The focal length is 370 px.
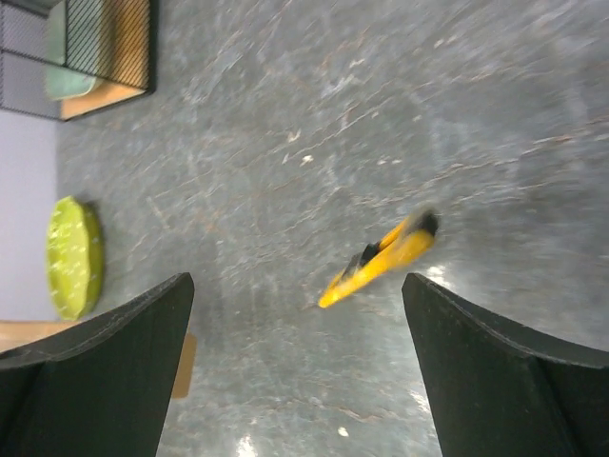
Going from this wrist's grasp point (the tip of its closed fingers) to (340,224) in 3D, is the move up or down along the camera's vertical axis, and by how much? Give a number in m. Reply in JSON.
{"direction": "up", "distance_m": 0.024}

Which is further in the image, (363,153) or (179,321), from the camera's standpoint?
(363,153)

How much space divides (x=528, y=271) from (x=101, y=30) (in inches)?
20.51

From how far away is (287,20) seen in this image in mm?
300

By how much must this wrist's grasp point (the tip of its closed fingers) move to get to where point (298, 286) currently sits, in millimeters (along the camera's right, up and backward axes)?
(-2, -24, -146)

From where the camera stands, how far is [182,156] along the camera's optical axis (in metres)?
0.402

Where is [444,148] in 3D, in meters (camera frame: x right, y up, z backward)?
(0.084, 0.048, -0.219)

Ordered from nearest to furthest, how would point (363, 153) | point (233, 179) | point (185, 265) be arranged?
point (363, 153)
point (233, 179)
point (185, 265)

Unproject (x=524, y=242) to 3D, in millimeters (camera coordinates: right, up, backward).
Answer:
(116, -7, -192)

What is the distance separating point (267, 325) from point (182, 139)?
222 mm

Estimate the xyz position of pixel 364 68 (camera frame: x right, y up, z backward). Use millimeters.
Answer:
(43, 110, -254)

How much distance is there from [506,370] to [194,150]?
36.4cm

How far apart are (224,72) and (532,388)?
357 mm

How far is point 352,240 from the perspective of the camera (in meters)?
0.262

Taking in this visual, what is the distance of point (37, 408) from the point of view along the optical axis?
2.49 inches

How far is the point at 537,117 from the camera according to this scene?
0.188m

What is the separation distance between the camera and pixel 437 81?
222mm

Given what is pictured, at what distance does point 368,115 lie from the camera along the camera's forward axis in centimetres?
25.2

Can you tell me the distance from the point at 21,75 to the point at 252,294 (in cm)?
70.0

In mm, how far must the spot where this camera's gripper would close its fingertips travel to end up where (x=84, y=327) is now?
77

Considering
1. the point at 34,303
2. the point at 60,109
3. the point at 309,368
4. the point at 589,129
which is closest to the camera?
the point at 589,129

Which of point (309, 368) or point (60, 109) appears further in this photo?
point (60, 109)

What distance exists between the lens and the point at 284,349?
0.305 m

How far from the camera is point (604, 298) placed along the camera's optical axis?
171 mm

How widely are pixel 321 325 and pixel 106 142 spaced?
43.6 cm

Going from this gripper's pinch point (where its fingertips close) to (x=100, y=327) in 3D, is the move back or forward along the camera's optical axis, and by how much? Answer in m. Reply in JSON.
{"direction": "back", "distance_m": 0.054}
